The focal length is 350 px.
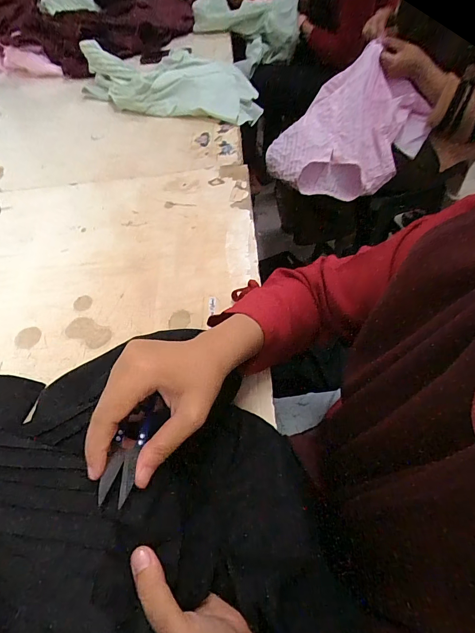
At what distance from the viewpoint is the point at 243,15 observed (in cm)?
111.4

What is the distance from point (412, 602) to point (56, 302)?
0.547 m

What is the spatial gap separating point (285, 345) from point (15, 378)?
342 mm

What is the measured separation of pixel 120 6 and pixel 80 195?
4.206ft

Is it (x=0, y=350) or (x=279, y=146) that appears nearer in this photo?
(x=0, y=350)

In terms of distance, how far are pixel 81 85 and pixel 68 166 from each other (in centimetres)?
40.0

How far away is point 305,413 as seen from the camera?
0.577m

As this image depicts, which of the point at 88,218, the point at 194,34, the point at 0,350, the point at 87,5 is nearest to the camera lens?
the point at 0,350

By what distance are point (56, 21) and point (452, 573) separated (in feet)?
5.218

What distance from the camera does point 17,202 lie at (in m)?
0.694

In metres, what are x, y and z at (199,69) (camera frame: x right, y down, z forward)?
(-0.098, -0.639, 0.904)

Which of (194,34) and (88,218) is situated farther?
(194,34)

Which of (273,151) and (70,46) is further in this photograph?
(70,46)

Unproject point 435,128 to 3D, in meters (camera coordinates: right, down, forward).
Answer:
(0.486, -0.460, 0.857)

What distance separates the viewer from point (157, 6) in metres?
1.175

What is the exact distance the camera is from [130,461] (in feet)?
0.788

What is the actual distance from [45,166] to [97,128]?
0.606 ft

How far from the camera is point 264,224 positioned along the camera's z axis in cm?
167.0

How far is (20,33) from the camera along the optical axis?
3.525 ft

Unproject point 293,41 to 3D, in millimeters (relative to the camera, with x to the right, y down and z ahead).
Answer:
(179, -886, 1128)

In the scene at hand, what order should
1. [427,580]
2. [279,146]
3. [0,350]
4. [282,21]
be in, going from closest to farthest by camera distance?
[427,580] → [0,350] → [279,146] → [282,21]

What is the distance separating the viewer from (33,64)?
113.4 centimetres

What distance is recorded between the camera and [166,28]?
45.31 inches
